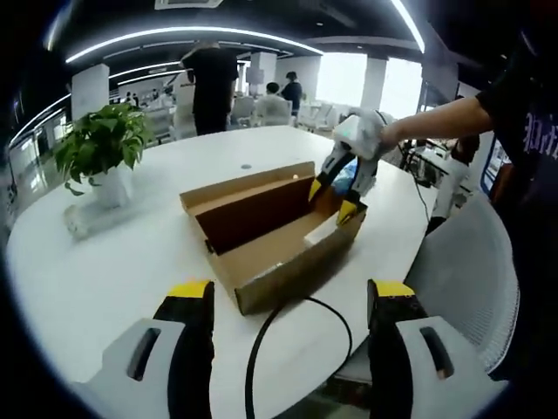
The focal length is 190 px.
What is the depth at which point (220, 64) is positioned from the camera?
125.7cm

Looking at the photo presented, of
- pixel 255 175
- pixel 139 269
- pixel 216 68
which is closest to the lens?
pixel 139 269

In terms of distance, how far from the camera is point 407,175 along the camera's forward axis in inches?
30.77

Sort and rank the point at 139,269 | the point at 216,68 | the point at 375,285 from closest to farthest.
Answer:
1. the point at 375,285
2. the point at 139,269
3. the point at 216,68

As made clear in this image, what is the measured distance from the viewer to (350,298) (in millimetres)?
271

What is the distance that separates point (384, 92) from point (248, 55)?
16.640 feet

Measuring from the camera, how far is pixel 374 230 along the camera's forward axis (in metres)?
0.426

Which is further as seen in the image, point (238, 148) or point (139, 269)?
point (238, 148)

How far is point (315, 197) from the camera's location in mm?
379

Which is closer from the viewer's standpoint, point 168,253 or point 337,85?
point 168,253

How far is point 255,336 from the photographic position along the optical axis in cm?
20.9

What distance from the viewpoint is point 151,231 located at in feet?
1.117

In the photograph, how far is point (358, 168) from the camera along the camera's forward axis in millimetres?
305

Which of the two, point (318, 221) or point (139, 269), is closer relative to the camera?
point (139, 269)

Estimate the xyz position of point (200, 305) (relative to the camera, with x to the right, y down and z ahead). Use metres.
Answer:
(-0.043, 0.052, 0.075)

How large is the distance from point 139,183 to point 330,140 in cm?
105.2

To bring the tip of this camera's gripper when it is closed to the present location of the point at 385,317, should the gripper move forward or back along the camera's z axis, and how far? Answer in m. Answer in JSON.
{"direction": "back", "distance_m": 0.060}

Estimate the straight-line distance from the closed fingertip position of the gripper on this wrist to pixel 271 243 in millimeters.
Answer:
243

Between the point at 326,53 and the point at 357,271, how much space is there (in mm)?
6539

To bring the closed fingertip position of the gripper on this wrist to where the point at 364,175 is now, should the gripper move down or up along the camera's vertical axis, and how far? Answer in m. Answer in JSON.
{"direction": "up", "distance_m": 0.096}

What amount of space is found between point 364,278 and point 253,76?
410.9 cm

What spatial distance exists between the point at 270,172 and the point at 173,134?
86.39 inches

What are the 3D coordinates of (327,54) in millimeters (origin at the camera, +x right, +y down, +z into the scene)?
(1307, -4749, 4434)

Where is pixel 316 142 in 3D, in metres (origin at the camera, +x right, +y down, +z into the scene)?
(0.170, -0.346, 1.028)

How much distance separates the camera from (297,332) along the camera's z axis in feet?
0.725

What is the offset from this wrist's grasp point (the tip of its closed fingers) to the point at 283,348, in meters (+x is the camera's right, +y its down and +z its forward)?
(-0.002, 0.153, 0.073)

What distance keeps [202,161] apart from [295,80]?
3356 millimetres
